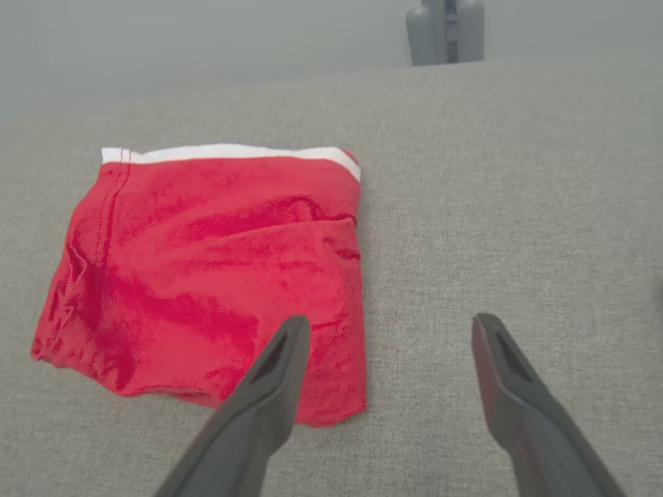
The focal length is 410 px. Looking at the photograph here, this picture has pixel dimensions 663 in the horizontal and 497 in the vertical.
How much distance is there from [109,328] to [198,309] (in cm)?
4.5

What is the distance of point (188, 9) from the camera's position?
63.6 centimetres

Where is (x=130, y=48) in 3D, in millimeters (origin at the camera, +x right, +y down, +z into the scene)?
(-334, -333, 713)

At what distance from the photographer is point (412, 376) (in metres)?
0.196

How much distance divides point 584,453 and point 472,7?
2.143 ft

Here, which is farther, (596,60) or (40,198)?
(40,198)

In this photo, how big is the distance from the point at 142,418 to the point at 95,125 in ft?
1.050

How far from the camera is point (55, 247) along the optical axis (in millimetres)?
330

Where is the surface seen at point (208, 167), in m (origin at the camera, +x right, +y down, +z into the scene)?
(-0.071, -0.046, 0.244)

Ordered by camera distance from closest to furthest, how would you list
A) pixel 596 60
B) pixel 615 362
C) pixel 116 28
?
pixel 615 362, pixel 596 60, pixel 116 28

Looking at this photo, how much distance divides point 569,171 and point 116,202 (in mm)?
264

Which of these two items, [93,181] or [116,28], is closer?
[93,181]

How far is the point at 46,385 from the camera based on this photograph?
0.859 feet

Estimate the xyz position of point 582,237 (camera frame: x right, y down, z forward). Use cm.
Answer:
(13.7, -0.6, 20.7)

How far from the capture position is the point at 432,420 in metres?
0.184

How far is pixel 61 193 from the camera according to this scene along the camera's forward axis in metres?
0.371

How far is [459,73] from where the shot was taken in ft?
1.041

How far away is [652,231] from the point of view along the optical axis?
19.7 cm

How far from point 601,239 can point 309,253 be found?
15.7 centimetres

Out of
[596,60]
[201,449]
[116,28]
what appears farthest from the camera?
[116,28]

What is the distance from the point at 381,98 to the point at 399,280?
0.561 feet

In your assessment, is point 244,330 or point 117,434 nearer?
point 244,330

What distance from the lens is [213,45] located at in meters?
0.684
